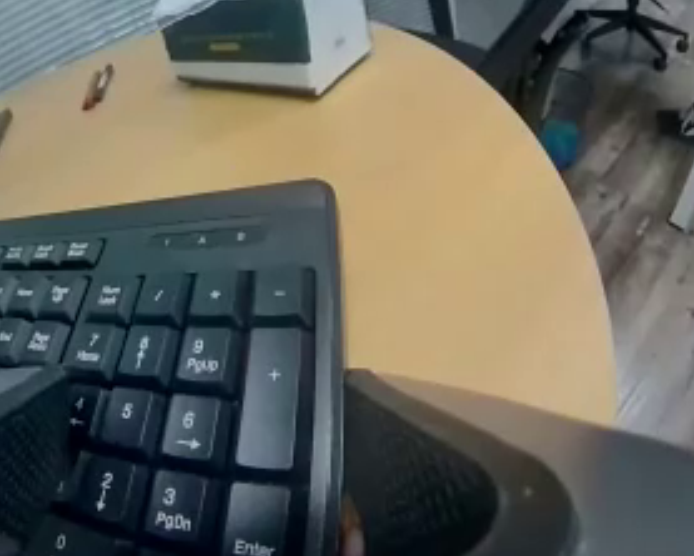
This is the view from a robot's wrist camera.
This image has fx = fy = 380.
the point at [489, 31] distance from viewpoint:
119 cm
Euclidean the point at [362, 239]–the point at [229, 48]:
19 cm
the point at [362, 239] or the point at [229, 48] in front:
the point at [362, 239]
